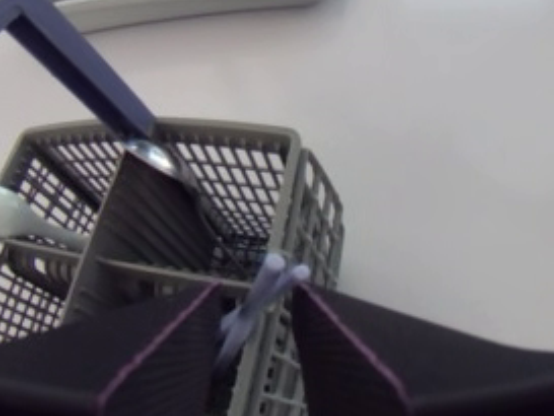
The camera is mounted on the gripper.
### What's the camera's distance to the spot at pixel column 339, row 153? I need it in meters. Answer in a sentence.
Seen from the camera, the spot at pixel column 339, row 153 lies at a depth of 0.301 meters.

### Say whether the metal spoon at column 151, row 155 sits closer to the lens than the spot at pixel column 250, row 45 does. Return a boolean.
True

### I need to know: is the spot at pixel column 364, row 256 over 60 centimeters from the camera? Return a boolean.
False

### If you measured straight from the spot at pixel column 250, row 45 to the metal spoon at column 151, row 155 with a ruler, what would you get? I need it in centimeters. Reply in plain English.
Straight-line distance, the spot at pixel column 250, row 45 to the metal spoon at column 151, row 155: 22.7 centimeters.

